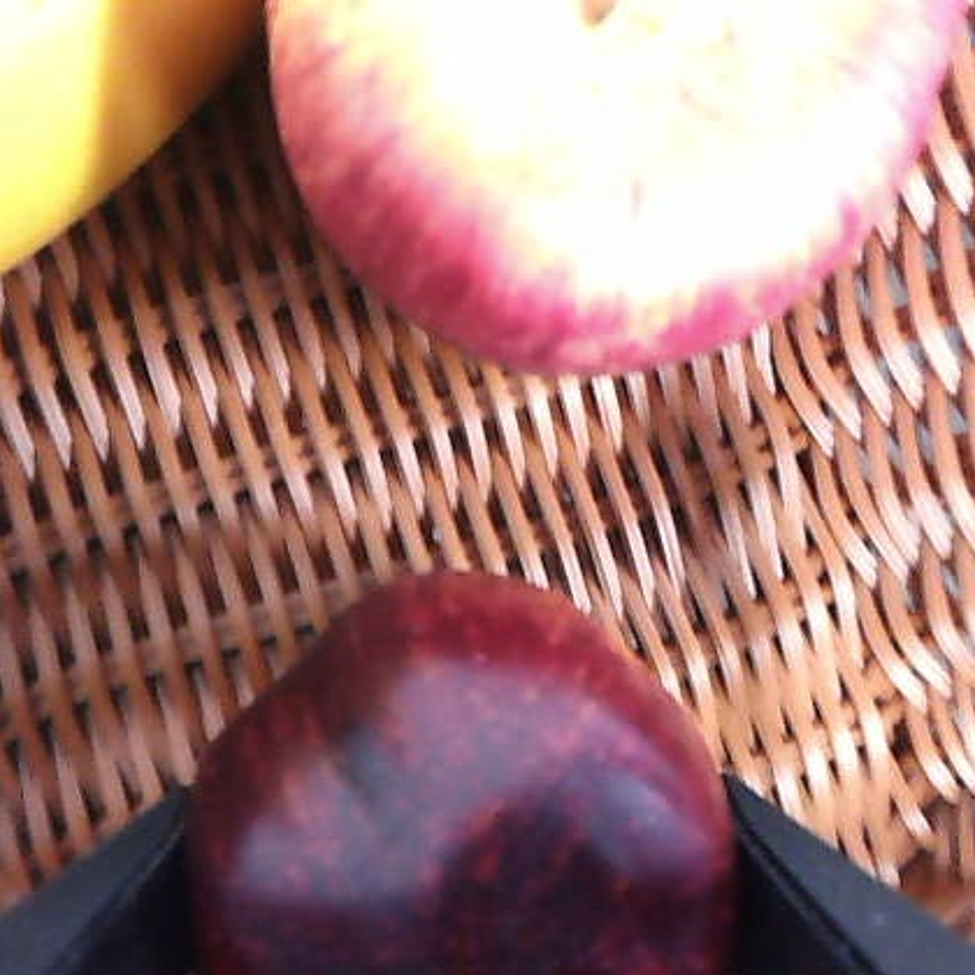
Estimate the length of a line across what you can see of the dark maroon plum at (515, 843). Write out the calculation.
Physical size ≈ 5.1 cm
Opposite edges: (189, 843), (732, 843)
Apparent size = 732 - 189 = 543 px
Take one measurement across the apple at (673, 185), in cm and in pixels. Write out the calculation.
Physical size ≈ 5.7 cm
Opposite edges: (298, 185), (897, 185)
Apparent size = 897 - 298 = 599 px
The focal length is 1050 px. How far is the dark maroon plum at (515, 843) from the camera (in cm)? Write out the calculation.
Distance = focal length · physical size / apparent size = 1050 · 5.1 / 543 = 9.9 cm
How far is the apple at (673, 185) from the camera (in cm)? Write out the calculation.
Distance = focal length · physical size / apparent size = 1050 · 5.7 / 599 = 10.0 cm
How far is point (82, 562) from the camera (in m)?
0.15
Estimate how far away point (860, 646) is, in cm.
16.2
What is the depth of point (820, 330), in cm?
15.2
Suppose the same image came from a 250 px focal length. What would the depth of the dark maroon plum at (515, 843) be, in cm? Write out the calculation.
Distance = focal length · physical size / apparent size = 250 · 5.1 / 543 = 2.3 cm
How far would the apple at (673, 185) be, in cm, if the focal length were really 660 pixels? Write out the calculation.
Distance = focal length · physical size / apparent size = 660 · 5.7 / 599 = 6.3 cm
